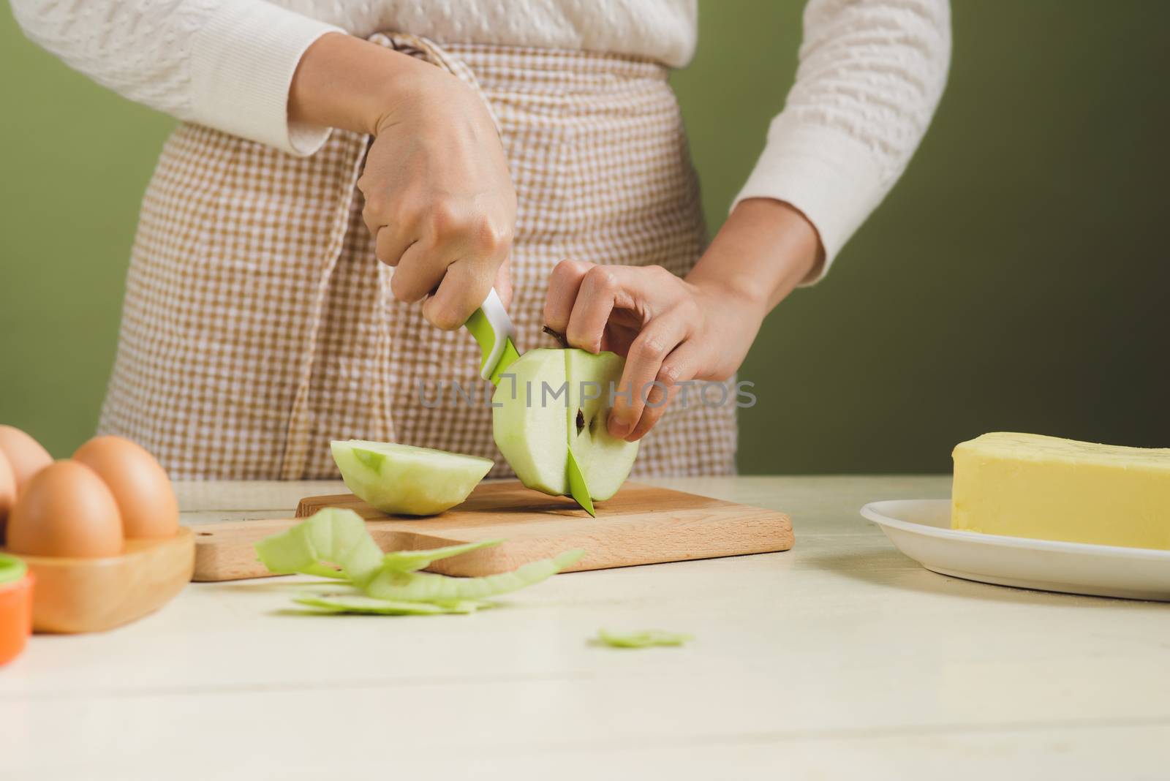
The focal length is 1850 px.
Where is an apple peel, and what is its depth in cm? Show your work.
Position in the image: (387, 571)
Opposite edges: (257, 554), (572, 564)
Apparent size = sqrt((572 - 257)**2 + (564 - 554)**2) = 315 px
Physical size ~ 13.5 cm
Distance from the camera = focal length * physical size / apparent size = 1850 * 13.5 / 315 = 79.3 cm
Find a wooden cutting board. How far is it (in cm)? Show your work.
Position in the image: (529, 532)
Opposite edges: (197, 542), (791, 523)
Apparent size = sqrt((791 - 197)**2 + (542 - 523)**2) = 594 px
Physical size ~ 28.6 cm
Distance from the camera = focal length * physical size / apparent size = 1850 * 28.6 / 594 = 89.1 cm
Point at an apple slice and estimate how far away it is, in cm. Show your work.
Position in the image: (407, 476)
Opposite edges: (337, 466), (477, 483)
Apparent size = sqrt((477 - 337)**2 + (483 - 466)**2) = 141 px
Physical size ~ 6.8 cm
Distance from the camera = focal length * physical size / apparent size = 1850 * 6.8 / 141 = 89.2 cm
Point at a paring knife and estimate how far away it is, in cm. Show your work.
Position in the image: (499, 363)
Opposite edges: (480, 306), (594, 517)
Apparent size = sqrt((594 - 480)**2 + (517 - 306)**2) = 240 px
Physical size ~ 12.7 cm
Distance from the camera = focal length * physical size / apparent size = 1850 * 12.7 / 240 = 97.9 cm
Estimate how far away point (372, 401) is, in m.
1.20
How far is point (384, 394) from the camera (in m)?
1.20
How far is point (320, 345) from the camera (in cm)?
121.0
